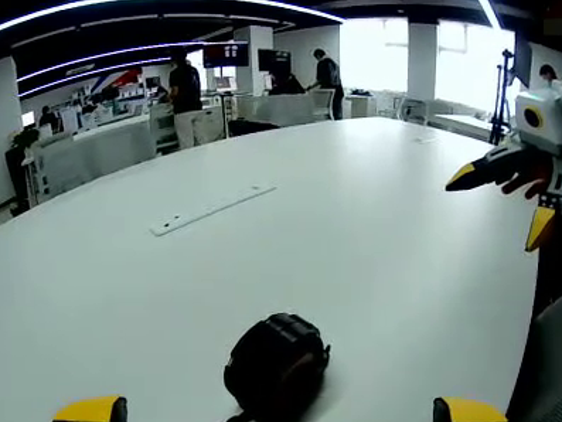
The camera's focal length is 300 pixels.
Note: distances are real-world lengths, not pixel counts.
line length the spot at x=268, y=190 to the spot at x=138, y=231 ... 30.1cm.
depth at the spot at x=208, y=276 ... 40.1cm.
Distance (the spot at x=208, y=276, the spot at x=511, y=333) ... 41.9cm.
measured depth of the spot at x=121, y=187 ... 79.7cm.
